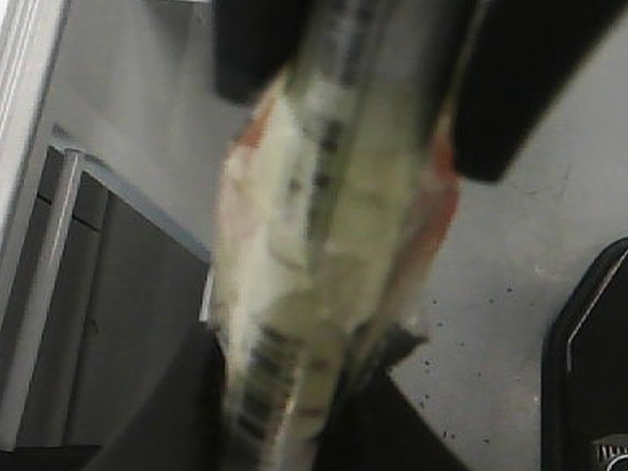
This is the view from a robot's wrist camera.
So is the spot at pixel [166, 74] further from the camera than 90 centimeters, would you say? no
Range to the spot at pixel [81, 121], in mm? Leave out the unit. 365
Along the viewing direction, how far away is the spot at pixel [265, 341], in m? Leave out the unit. 0.084
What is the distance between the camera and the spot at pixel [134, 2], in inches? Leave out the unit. 16.7
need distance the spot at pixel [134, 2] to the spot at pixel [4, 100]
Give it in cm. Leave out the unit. 18.7
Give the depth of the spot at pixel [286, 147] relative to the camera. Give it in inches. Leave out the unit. 2.8
